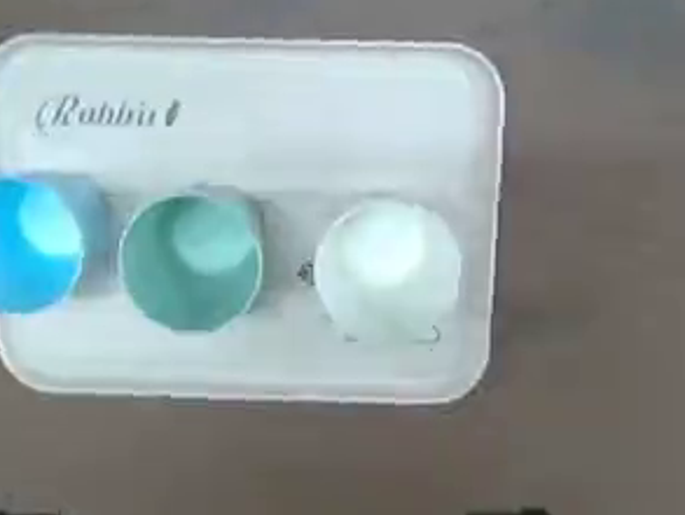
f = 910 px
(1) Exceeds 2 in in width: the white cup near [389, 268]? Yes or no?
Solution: Yes
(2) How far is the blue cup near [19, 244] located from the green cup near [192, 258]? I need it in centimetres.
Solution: 10 cm
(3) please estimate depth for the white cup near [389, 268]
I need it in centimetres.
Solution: 56 cm
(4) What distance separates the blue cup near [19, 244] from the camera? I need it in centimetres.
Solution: 53 cm
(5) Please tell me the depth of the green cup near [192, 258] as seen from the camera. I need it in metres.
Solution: 0.55 m
